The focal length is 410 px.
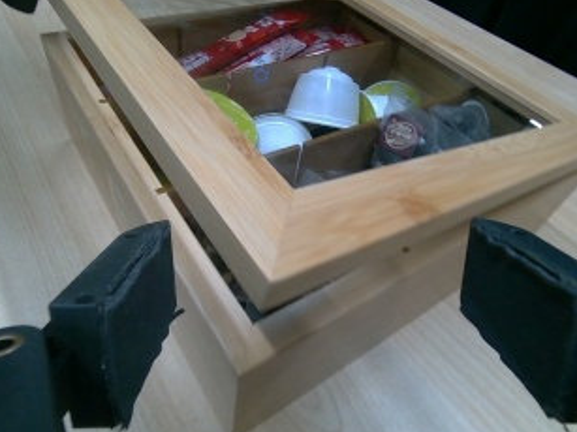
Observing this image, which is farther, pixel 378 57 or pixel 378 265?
pixel 378 57

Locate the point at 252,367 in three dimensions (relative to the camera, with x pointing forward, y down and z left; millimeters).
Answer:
(120, 45, 11)

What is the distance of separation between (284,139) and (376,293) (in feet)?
0.34

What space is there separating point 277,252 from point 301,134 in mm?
129

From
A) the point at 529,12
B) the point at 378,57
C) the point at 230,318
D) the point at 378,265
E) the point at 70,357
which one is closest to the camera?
the point at 70,357

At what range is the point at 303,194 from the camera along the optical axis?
0.418ft

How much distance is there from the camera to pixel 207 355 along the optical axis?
14.6 centimetres

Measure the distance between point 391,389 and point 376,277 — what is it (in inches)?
3.12

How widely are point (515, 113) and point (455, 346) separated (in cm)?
14.0

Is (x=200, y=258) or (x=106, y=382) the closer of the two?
(x=106, y=382)

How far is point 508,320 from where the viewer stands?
0.08 m

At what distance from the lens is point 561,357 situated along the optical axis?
68mm

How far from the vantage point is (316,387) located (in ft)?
0.63

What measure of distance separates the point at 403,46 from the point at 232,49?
0.12m

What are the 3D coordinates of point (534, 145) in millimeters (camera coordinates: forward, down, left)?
(185, -32, -111)

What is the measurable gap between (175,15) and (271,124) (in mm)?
106

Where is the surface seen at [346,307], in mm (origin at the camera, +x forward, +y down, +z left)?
(141, 31, -20)

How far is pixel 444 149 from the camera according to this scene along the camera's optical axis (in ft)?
0.68

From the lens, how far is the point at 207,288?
0.443 feet

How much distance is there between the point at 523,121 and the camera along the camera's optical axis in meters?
0.24

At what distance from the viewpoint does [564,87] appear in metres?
0.45

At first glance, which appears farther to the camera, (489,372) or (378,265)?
(489,372)

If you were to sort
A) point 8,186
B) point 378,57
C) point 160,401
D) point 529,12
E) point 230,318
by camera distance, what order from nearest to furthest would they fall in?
point 230,318
point 160,401
point 8,186
point 378,57
point 529,12
